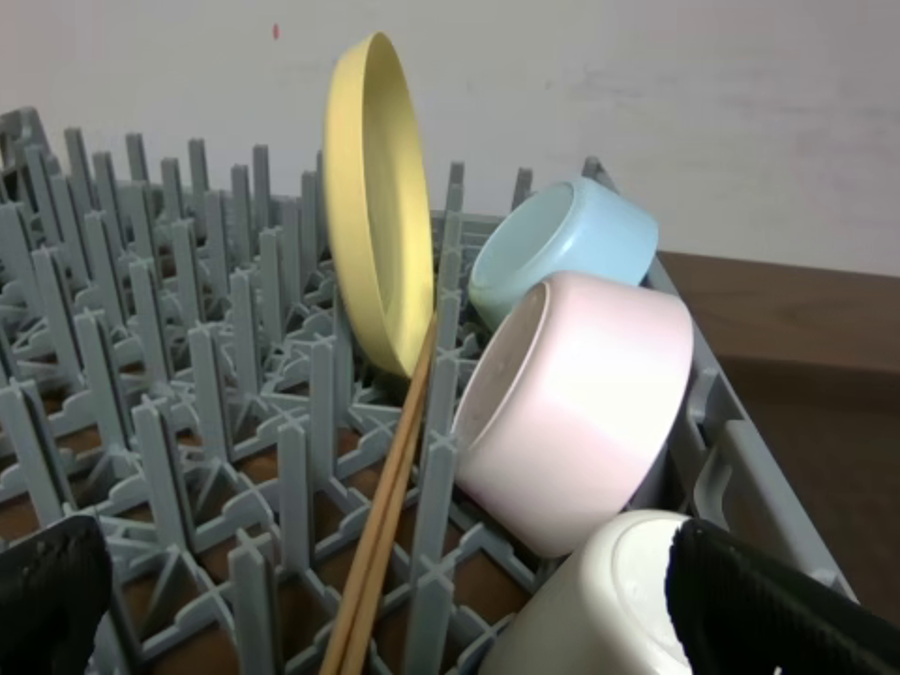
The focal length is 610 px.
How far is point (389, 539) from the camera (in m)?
0.263
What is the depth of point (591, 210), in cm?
32.4
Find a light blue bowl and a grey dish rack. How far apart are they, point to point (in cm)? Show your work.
Light blue bowl: pixel (578, 231), depth ~ 31.8 cm
Grey dish rack: pixel (59, 329), depth ~ 34.2 cm
Offset across the image ~ 29.0 cm
Depth offset = 34.2 - 31.8 = 2.4 cm
Distance = sqrt(offset across the image**2 + depth offset**2) = sqrt(29.0**2 + 2.4**2) = 29.1 cm
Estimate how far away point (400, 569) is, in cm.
26.5
